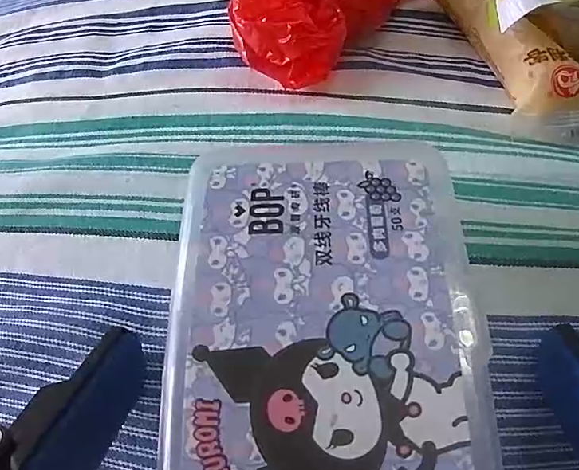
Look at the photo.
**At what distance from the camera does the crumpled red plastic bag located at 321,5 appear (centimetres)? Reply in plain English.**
Around 15.0 centimetres.

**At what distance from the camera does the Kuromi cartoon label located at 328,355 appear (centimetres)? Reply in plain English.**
Around 8.2 centimetres.

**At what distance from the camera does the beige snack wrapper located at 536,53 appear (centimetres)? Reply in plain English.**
Around 13.4 centimetres.

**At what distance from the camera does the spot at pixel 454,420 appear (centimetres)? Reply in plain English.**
Around 7.4 centimetres.

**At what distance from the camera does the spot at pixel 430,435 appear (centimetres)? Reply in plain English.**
Around 7.3 centimetres.

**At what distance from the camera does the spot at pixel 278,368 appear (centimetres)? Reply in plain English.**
Around 8.2 centimetres.

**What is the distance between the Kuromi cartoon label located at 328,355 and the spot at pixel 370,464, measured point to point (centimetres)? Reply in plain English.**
Straight line: 2.0 centimetres.

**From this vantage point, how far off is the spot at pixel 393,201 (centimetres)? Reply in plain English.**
Depth: 9.8 centimetres.

